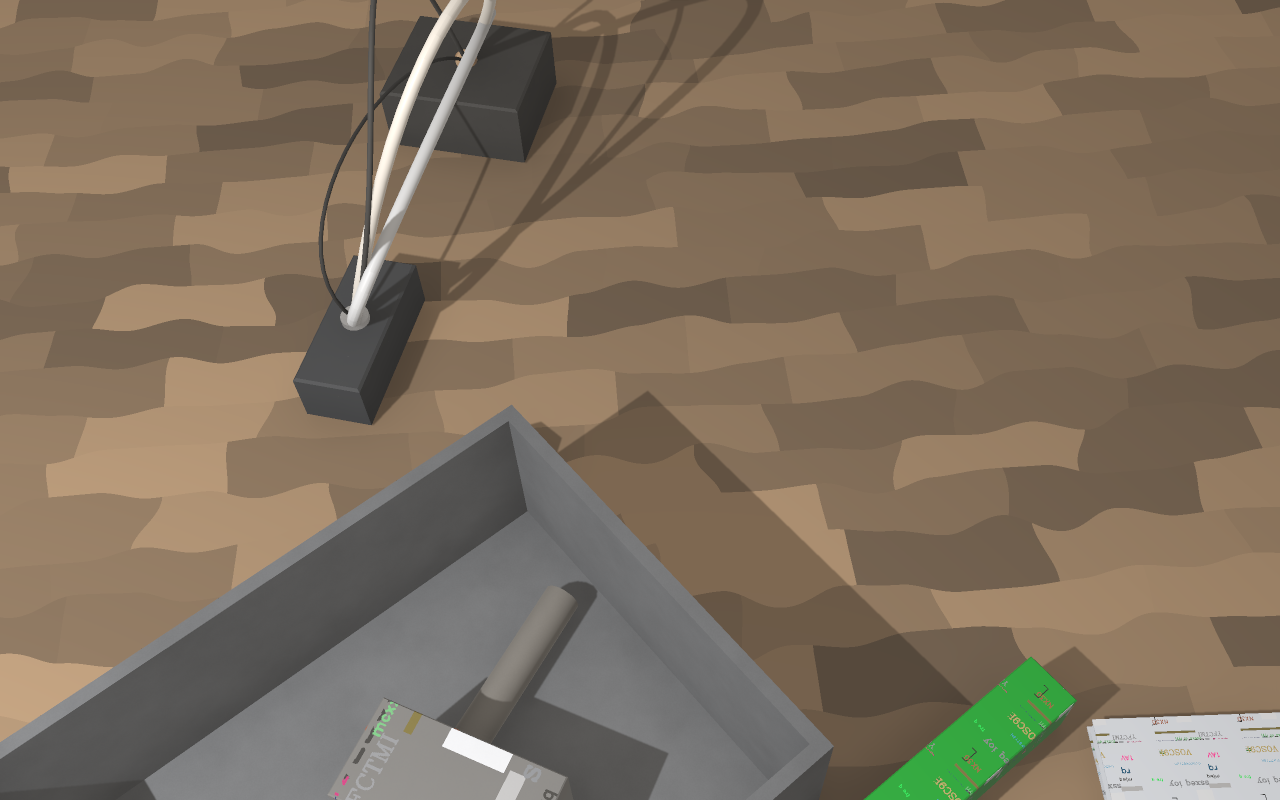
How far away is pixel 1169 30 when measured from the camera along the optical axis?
3.902 feet

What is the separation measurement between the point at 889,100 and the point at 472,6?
430 mm

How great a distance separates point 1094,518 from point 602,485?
0.356 metres

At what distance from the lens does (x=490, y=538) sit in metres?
0.887

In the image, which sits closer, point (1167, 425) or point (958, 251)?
point (1167, 425)

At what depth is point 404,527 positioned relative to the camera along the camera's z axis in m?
0.803

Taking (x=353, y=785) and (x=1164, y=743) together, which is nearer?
(x=353, y=785)

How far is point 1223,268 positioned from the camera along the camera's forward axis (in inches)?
39.96

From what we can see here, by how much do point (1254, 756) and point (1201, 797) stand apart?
0.153 ft

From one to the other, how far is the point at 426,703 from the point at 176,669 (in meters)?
0.162

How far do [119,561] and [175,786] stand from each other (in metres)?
0.182

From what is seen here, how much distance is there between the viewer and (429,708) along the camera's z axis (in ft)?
2.672

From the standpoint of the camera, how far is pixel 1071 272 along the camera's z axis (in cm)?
101.8

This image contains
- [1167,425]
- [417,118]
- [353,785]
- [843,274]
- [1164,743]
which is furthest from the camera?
[417,118]

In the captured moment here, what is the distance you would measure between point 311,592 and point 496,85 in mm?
504

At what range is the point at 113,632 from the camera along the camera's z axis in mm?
857

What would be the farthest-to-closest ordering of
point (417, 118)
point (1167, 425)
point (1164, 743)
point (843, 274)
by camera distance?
point (417, 118) > point (843, 274) > point (1167, 425) > point (1164, 743)

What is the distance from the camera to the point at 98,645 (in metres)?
0.851

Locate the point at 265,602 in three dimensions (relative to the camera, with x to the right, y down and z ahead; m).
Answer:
(-0.229, 0.124, 0.754)

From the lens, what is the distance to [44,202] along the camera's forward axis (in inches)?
43.38

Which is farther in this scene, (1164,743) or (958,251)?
(958,251)

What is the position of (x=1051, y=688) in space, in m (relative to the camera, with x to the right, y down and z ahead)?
(0.256, 0.179, 0.766)

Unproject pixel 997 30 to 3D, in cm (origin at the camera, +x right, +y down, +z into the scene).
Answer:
(34.7, -35.9, 119.7)
